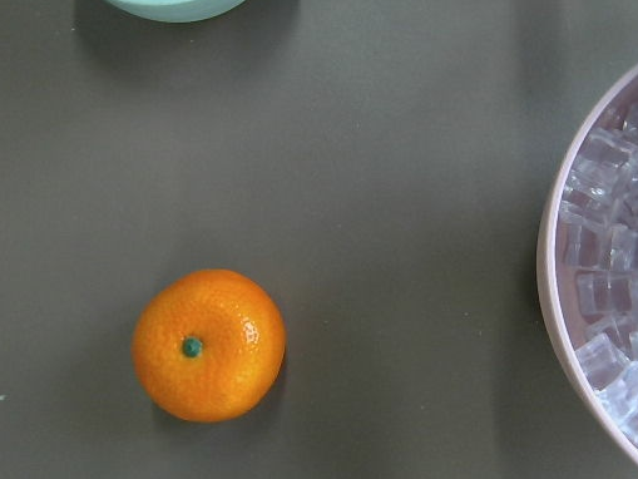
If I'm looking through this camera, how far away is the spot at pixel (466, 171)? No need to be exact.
32 cm.
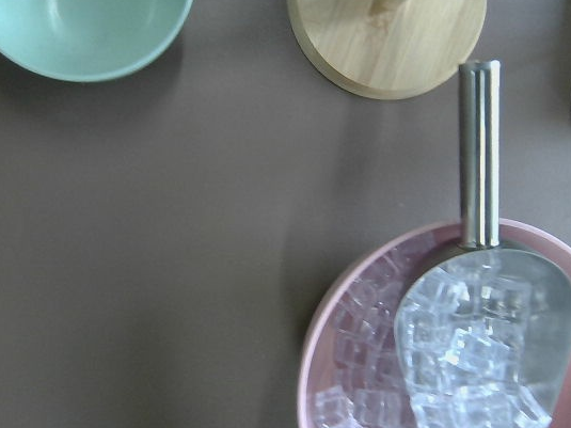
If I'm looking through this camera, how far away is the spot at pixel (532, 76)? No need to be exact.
38 cm.
